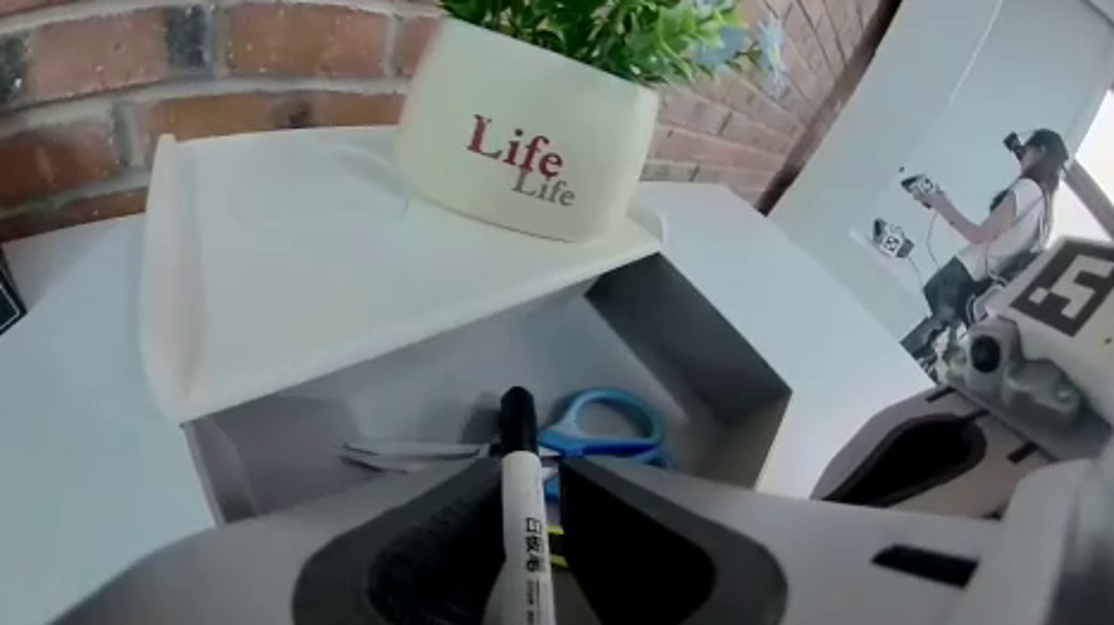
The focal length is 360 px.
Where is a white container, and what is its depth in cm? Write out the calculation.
Position in the image: (523, 137)
Edges: (494, 223), (552, 54)
Apparent span = √((552 - 494)² + (223 - 54)²) = 179 px
Real span ≈ 7.3 cm
Depth = focal length × real span / apparent span = 360 × 7.3 / 179 = 14.7 cm
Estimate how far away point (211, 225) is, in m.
0.102
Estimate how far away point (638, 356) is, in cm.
22.6
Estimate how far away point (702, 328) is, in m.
0.205
